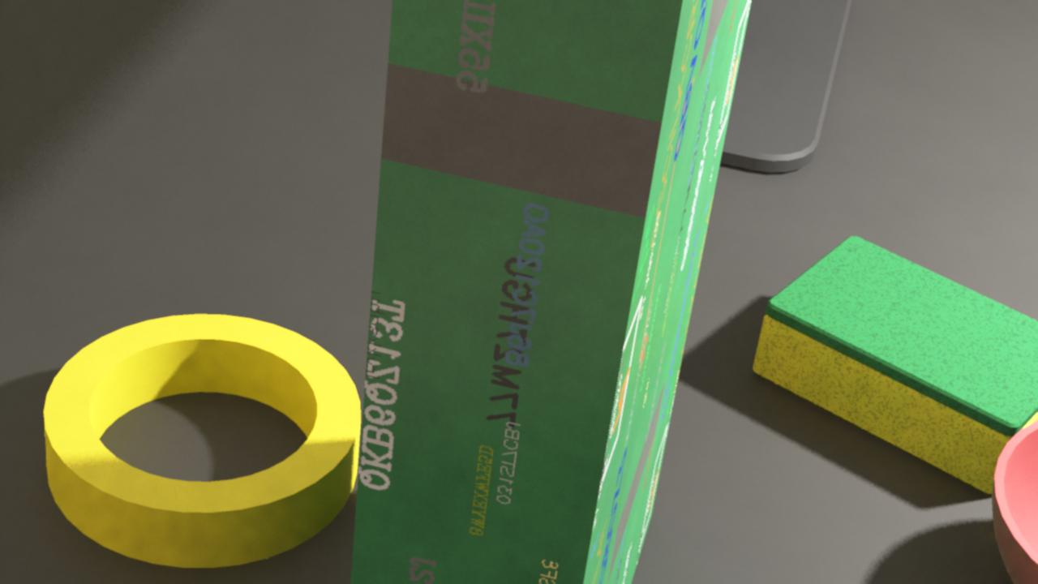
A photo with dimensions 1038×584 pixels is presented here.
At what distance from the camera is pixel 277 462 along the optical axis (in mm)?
651

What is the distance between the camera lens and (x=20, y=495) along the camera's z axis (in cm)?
62.4

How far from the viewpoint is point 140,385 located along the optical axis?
66.3 cm

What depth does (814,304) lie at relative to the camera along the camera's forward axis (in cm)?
70.3

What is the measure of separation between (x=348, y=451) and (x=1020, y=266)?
332mm

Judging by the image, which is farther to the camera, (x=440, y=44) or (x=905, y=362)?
(x=905, y=362)

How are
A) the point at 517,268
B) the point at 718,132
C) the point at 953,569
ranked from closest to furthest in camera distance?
the point at 517,268 → the point at 718,132 → the point at 953,569

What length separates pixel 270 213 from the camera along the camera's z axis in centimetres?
77.6

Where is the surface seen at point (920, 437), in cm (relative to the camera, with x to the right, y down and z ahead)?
(14.6, 5.3, 68.2)

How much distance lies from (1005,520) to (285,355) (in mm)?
250

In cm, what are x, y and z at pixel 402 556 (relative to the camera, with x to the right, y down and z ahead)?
(-2.7, 6.1, 43.1)

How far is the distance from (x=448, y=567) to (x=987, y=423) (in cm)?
29.5

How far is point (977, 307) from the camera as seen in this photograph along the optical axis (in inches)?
28.07

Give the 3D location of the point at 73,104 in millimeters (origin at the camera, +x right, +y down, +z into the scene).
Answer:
(-197, -83, 831)

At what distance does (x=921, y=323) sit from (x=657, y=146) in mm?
369

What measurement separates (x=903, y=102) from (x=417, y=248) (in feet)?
1.887

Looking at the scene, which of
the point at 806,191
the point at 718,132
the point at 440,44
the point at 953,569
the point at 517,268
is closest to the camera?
the point at 440,44

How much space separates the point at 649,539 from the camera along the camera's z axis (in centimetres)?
63.8

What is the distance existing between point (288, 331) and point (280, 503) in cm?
8.9

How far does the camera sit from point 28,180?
77.8cm

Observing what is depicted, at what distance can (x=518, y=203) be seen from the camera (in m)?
0.370

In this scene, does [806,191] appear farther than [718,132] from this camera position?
Yes
